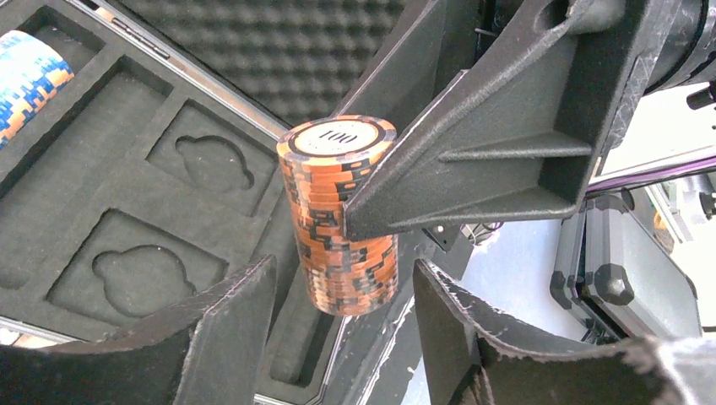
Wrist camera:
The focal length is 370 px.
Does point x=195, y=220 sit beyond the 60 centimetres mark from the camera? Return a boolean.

False

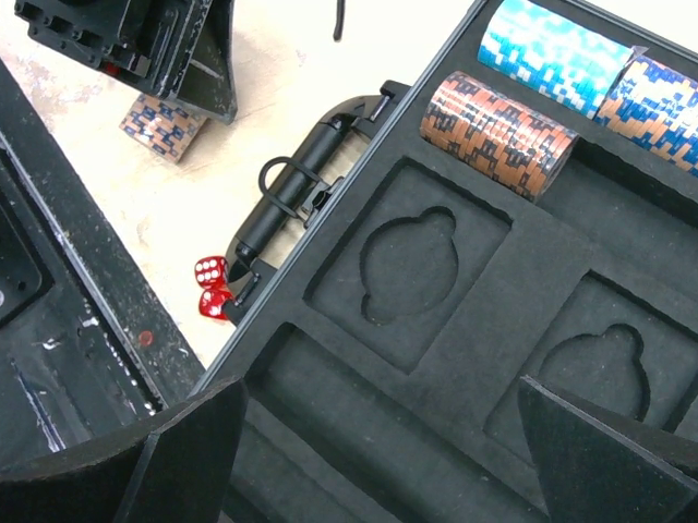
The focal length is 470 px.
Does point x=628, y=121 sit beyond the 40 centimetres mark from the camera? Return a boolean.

False

